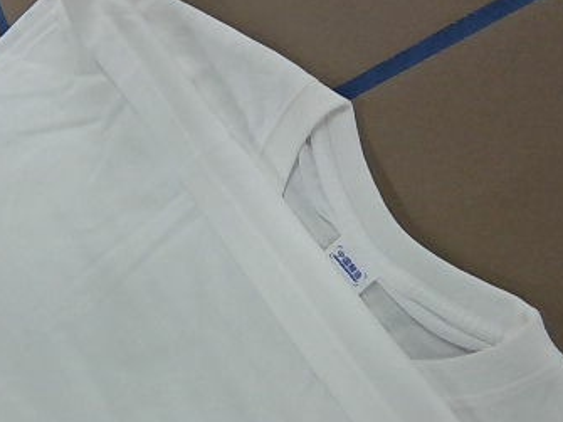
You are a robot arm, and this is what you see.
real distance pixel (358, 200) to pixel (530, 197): 3.4 inches
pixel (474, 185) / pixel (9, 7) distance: 12.9 inches
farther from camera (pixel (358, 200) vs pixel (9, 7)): pixel (9, 7)
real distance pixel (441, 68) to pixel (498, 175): 2.5 inches
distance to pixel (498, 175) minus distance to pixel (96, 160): -3.0 inches
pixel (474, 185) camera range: 16.0 inches
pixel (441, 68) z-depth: 16.1 inches
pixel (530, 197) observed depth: 15.6 inches
